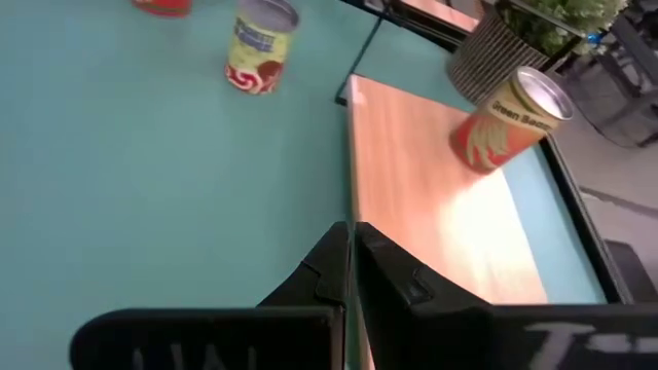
Q: how much left or right till im lined up with the can at (526,107)
Roughly is fine. Answer in a sentence.
A: With respect to the gripper tips, the lateral displacement of the can at (526,107) is 7in right.
Q: gripper cam: up or down to line up with the can at (526,107)? Answer in a sentence.
A: In the gripper's camera frame, the direction toward the can at (526,107) is up.
Q: How far does the TCP still need to travel forward to reach the level of the can at (526,107)? Roughly is fine. Answer in a sentence.
A: Projected onto the approach axis, the distance from the fingertips to the can at (526,107) comes to 8in.
